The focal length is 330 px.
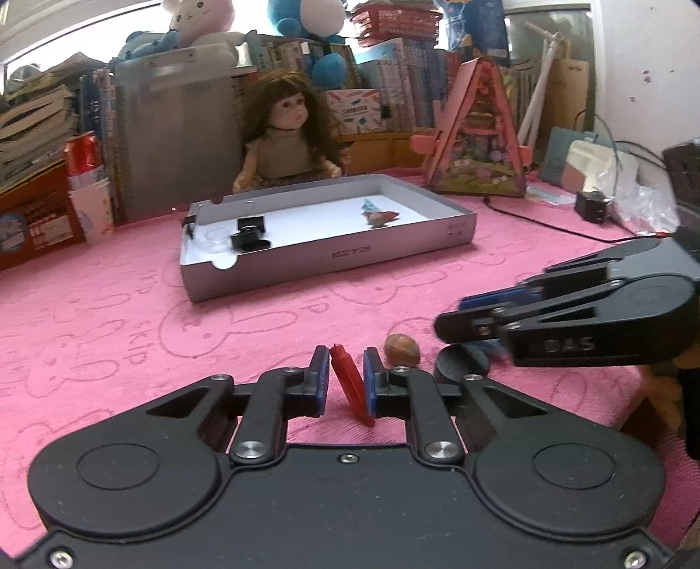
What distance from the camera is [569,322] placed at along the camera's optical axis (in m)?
0.11

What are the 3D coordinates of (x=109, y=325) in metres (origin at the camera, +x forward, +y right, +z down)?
(0.227, -0.210, 0.044)

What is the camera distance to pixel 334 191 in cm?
50.0

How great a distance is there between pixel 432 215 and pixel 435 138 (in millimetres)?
224

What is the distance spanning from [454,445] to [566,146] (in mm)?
814

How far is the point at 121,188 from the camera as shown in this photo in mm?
466

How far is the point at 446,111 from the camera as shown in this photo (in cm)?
53.0

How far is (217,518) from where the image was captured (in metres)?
0.04

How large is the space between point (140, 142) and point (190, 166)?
0.371ft

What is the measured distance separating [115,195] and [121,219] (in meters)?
0.05

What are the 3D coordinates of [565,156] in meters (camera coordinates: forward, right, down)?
(0.609, 0.513, -0.280)

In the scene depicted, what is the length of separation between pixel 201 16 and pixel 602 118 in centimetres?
93.5

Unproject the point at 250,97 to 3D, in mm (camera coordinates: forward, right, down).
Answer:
(454, -157, -286)

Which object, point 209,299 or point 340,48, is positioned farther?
point 340,48

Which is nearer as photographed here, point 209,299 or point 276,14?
point 209,299

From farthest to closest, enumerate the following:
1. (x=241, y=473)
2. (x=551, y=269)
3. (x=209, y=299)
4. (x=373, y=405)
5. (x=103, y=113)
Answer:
1. (x=103, y=113)
2. (x=209, y=299)
3. (x=551, y=269)
4. (x=373, y=405)
5. (x=241, y=473)

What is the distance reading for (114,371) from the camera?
0.594 ft

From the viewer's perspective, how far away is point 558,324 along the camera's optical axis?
0.11 meters

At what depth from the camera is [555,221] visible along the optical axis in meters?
0.42

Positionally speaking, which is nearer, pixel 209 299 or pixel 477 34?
pixel 209 299

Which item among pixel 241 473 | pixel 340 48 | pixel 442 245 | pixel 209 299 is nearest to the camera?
pixel 241 473

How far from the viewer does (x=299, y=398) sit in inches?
3.81

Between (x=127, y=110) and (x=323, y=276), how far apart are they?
0.50 m
